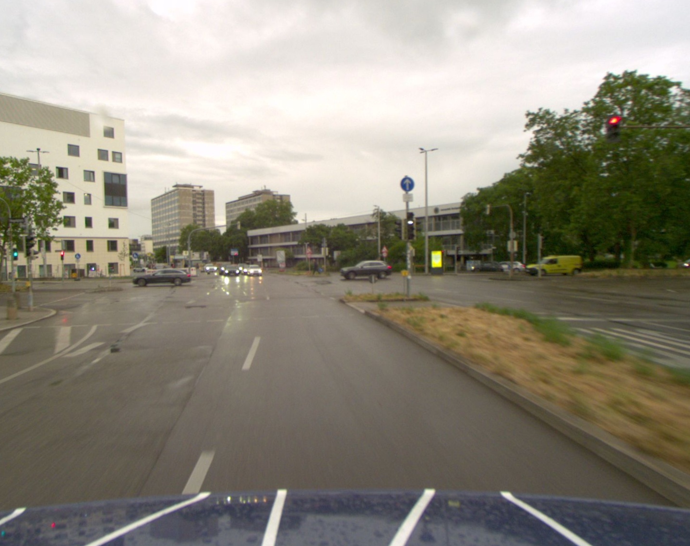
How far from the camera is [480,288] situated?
28757mm

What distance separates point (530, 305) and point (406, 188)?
647 centimetres

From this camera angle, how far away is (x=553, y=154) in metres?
37.5

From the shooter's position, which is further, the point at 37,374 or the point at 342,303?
the point at 342,303

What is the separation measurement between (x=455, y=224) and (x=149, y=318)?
228 ft

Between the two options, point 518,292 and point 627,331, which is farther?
point 518,292

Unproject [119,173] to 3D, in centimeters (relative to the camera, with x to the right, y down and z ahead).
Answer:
(-3827, -1666, 6849)

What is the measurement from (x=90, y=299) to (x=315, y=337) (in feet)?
59.2

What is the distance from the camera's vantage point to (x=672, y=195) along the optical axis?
3223 cm

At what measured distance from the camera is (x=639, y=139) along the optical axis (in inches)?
1212

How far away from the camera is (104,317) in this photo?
1459 centimetres

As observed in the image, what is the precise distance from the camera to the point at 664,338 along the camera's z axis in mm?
10627

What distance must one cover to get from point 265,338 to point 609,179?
31931 mm

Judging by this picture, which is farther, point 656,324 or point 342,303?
point 342,303

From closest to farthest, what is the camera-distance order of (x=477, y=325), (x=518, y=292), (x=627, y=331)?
(x=477, y=325) → (x=627, y=331) → (x=518, y=292)

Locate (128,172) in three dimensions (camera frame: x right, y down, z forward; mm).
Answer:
(-37306, -17098, 69690)

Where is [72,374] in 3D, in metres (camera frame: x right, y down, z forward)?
(-4.66, 1.73, 6.82)

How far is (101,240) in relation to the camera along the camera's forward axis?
2596 inches

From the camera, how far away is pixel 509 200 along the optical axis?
61.2 metres

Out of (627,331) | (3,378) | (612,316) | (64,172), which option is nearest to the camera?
(3,378)

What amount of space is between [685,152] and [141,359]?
126ft

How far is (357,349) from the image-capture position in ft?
28.3

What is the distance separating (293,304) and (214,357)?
10.4m
